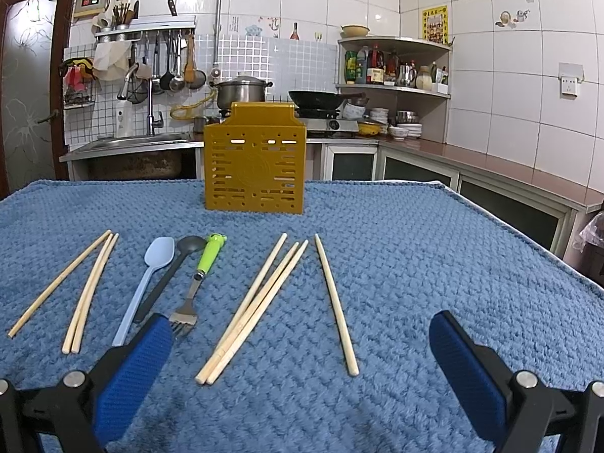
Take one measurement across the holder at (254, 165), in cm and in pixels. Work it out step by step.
Physical size: about 15.1 cm
Opposite edges: (203, 153), (305, 158)
Apparent size = sqrt((305 - 203)^2 + (158 - 153)^2) = 102 px
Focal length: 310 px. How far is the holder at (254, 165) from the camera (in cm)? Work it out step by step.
Depth = focal length * physical size / apparent size = 310 * 15.1 / 102 = 45.9 cm
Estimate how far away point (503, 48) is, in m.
1.229
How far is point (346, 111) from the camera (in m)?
1.845
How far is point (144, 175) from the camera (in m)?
1.257
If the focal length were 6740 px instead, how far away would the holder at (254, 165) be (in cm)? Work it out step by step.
Depth = focal length * physical size / apparent size = 6740 * 15.1 / 102 = 997.8 cm
